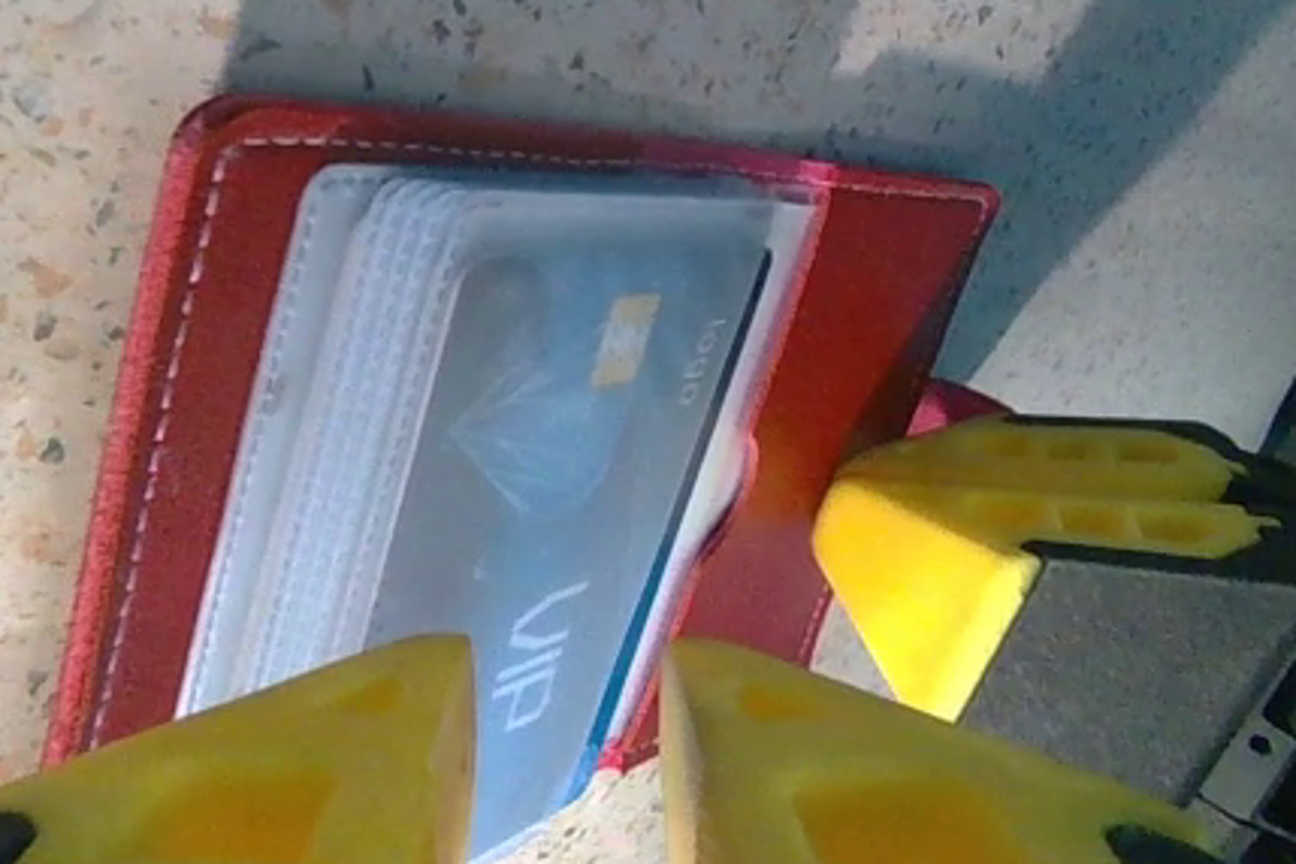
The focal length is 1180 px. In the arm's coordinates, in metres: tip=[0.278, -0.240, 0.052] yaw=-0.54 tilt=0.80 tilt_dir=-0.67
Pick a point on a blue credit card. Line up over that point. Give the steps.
Blue credit card: at (587, 351)
Spot straight below the gripper: (338, 507)
Offset right in the image ≈ 0.030 m
Offset up in the image ≈ 0.005 m
Image right, in the arm's axes = (cos(yaw), sin(yaw)) = (cos(-0.54), sin(-0.54)) = (0.858, -0.514)
Image up, in the arm's axes = (-sin(yaw), cos(yaw)) = (0.514, 0.858)
Move = offset right × image right + offset up × image up = 0.030 × (0.858, -0.514) + 0.005 × (0.514, 0.858) = (0.028, -0.011) m
New position = tip + move = (0.278, -0.240) + (0.028, -0.011) = (0.306, -0.251) m
Distance to move = √(0.028² + (-0.011)²) = 0.030 m
Lined up before the move (within 0.02 m)? 0.030 ≥ 0.02, so no
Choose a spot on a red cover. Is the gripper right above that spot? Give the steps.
Red cover: at (895, 237)
Spot straight below the gripper: (338, 507)
Offset right in the image ≈ 0.106 m
Offset up in the image ≈ -0.017 m, ignoring height (the point only appears above the landing spot because of the viewpoint)
Image right, in the arm's axes = (cos(yaw), sin(yaw)) = (cos(-0.54), sin(-0.54)) = (0.858, -0.514)
Image up, in the arm's axes = (-sin(yaw), cos(yaw)) = (0.514, 0.858)
Move = offset right × image right + offset up × image up = 0.106 × (0.858, -0.514) + (-0.017) × (0.514, 0.858) = (0.082, -0.069) m
New position = tip + move = (0.278, -0.240) + (0.082, -0.069) = (0.360, -0.309) m
Distance to move = √(0.082² + (-0.069)²) = 0.107 m
Lined up (within 0.02 m)? 0.107 ≥ 0.02, so no
